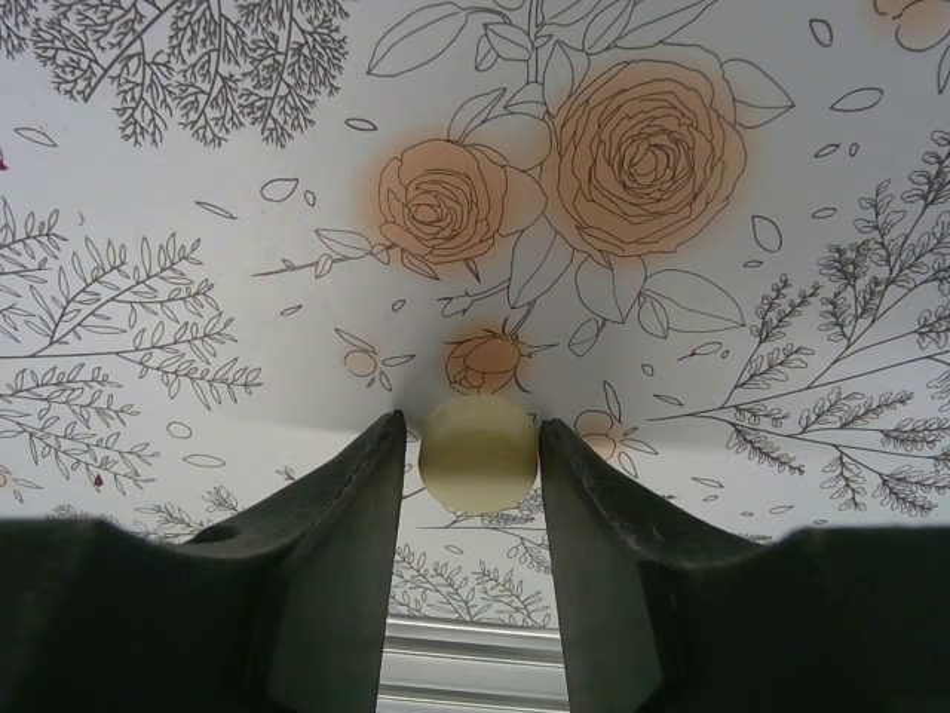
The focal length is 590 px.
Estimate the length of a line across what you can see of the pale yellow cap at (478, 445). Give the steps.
Actual size ≈ 3.1 cm
Opposite edges: (478, 395), (478, 514)
Size in the image = 514 - 395 = 119 px
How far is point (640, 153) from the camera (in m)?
0.114
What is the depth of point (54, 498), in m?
0.170
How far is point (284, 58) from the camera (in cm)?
10.8
